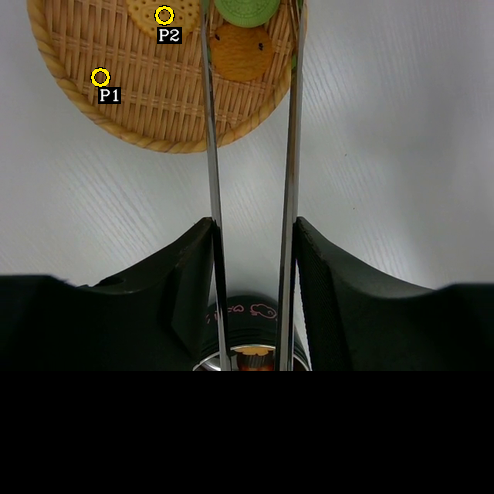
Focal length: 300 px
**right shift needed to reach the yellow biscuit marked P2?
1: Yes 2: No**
2

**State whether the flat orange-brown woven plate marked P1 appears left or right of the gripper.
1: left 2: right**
1

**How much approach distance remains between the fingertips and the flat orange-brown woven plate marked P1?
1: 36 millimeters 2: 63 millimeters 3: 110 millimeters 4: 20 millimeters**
3

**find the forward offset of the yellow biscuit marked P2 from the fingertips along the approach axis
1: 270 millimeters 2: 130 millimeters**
2

